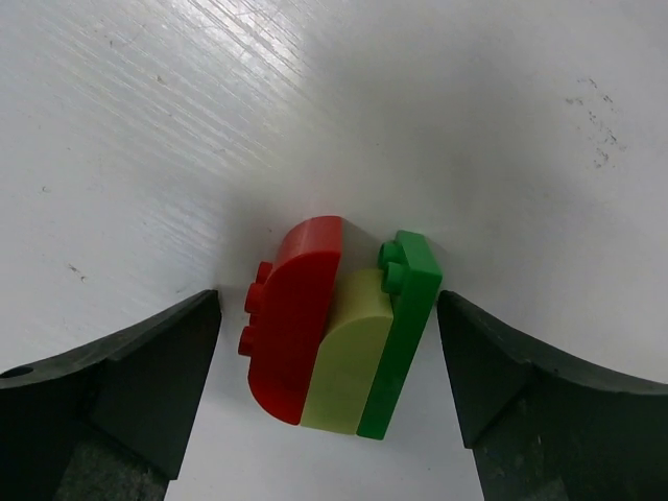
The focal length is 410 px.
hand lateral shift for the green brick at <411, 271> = 2.4cm to the right.
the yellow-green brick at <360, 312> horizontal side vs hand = Right.
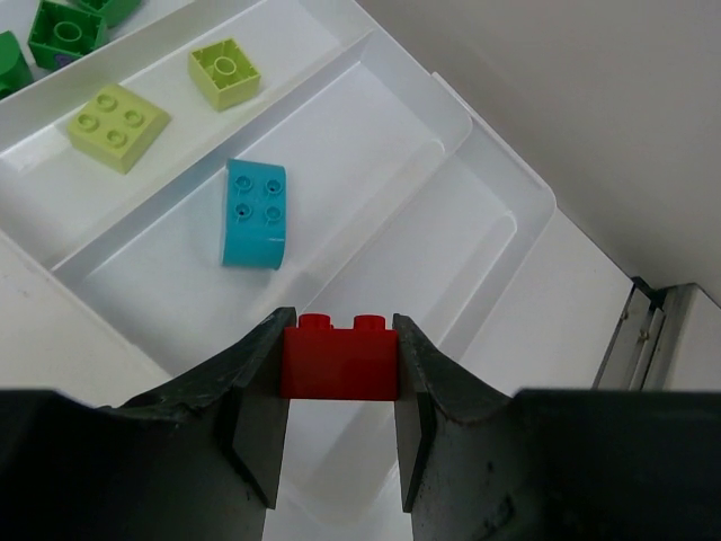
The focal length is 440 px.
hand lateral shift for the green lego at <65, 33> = 16.2cm to the left.
